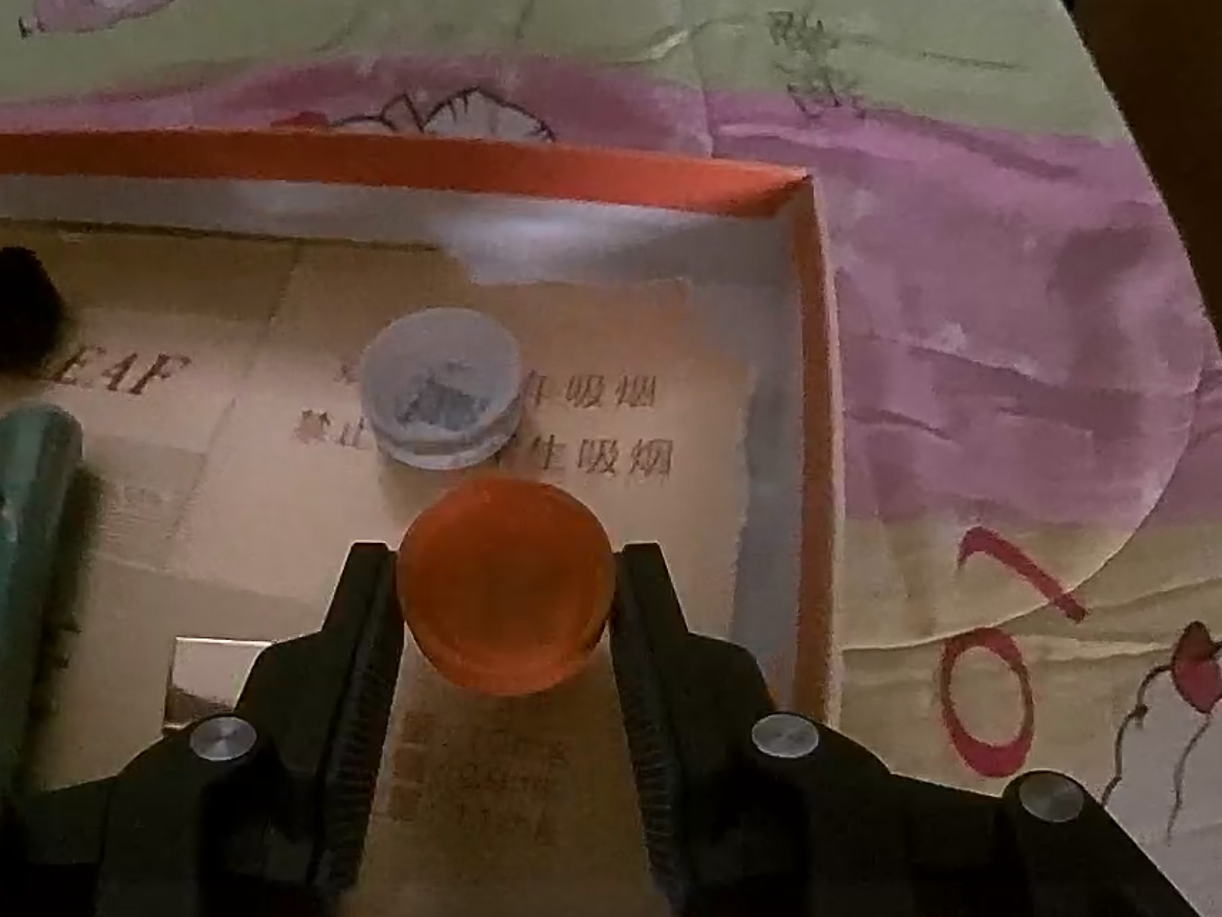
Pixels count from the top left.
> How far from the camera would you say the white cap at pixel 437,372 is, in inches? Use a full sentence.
From where the picture was taken, the white cap at pixel 437,372 is about 6.5 inches away.
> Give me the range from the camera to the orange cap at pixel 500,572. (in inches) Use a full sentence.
The camera is separated from the orange cap at pixel 500,572 by 4.7 inches.
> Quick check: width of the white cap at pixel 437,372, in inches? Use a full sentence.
Side to side, the width of the white cap at pixel 437,372 is about 1.2 inches.
